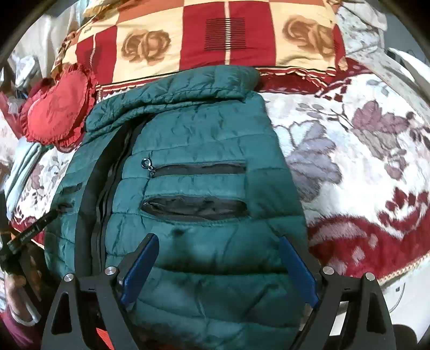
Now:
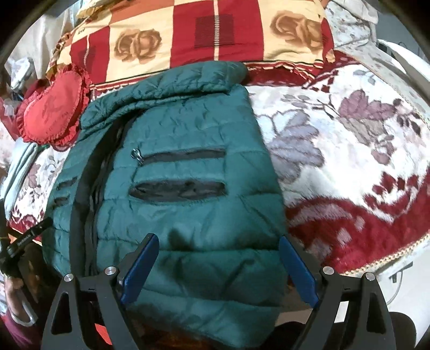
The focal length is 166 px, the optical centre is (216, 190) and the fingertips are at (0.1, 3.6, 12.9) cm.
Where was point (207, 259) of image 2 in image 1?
[229, 282]
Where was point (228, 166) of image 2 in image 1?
[249, 184]
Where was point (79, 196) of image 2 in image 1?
[84, 205]
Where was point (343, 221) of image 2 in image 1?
[359, 239]
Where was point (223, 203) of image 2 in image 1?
[245, 224]
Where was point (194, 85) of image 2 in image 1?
[208, 91]
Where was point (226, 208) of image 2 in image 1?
[249, 230]
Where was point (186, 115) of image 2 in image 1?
[200, 123]
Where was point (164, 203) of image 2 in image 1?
[181, 222]
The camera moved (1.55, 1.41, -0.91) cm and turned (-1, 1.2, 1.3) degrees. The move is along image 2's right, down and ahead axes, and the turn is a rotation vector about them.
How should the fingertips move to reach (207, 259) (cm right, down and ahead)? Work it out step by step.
Same point in image 1: (229, 282)
Lens distortion: too large to triangulate
Depth by eye ≈ 12.2 cm
Right of the camera ≈ -0.7 cm
Down from the camera ≈ 5.3 cm
From the fingertips = (right, down, depth) - fingertips = (-0.7, 5.3, 12.2) - (0.1, 3.6, 12.9) = (-0.8, 1.7, -0.7) cm
Between the fingers? maybe
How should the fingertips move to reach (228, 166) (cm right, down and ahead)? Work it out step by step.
Same point in image 1: (249, 184)
Lens distortion: small
Corrected for the turn = (249, 184) rotated by (1, -1.2, -1.3) degrees = (245, 180)
Disparity in x = 245 - 228 = 17 px
Pixels from centre = 245 - 216 = 29 px
Depth = (focal length × move right - pixels from centre × move ahead) / disparity = (166 × 1.55 - 29 × (-0.91)) / 17 = (257.3 - (-26.39)) / 17 = 283.69 / 17 = 16.7 cm
Right of the camera = (x - centre x) × depth / focal length = (228 - 216) × 16.7 / 166 = 1.2 cm
Down from the camera = (y - centre y) × depth / focal length = (166 - 190) × 16.7 / 166 = -2.4 cm
From the fingertips = (right, down, depth) - fingertips = (1.2, -2.4, 16.7) - (0.1, 3.6, 12.9) = (1.1, -6.0, 3.8) cm
Between the fingers? no
